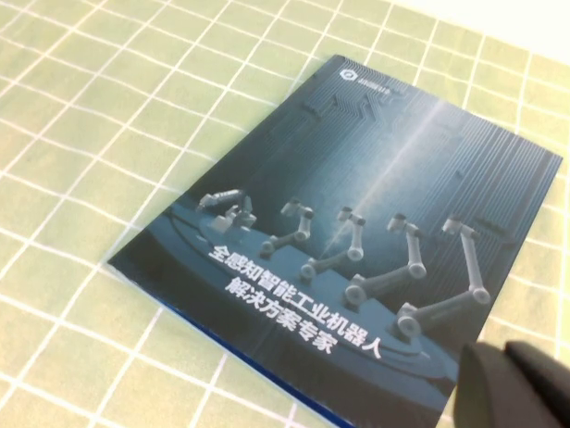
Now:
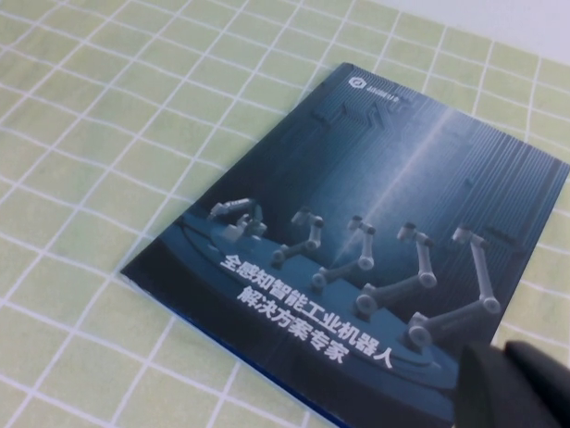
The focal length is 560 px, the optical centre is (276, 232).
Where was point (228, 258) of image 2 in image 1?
[216, 248]
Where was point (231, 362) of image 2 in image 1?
[219, 353]
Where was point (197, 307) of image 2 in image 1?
[185, 297]
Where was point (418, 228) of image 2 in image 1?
[408, 219]
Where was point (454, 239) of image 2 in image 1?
[444, 230]
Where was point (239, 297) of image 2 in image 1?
[227, 288]
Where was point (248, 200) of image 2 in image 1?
[237, 191]
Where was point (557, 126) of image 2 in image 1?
[548, 120]
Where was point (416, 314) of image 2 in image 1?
[405, 304]
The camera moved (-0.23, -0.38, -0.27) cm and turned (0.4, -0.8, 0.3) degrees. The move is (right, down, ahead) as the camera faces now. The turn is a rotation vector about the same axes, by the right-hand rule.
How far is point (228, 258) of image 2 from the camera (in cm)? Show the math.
In image 1: (216, 248)
Lens distortion: small
With the camera's turn undone = (216, 248) rotated by (-0.4, 0.8, -0.3) degrees = (224, 252)
Parallax in y = 252 - 258 = -6 px, too small to triangulate
Depth by eye ≈ 38.6 cm
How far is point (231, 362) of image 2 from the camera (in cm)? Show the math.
In image 1: (219, 353)
Lens distortion: small
With the camera's turn undone = (219, 353) rotated by (-0.4, 0.8, -0.3) degrees = (227, 357)
Parallax in y = 357 - 362 = -5 px, too small to triangulate
Depth by eye ≈ 34.8 cm
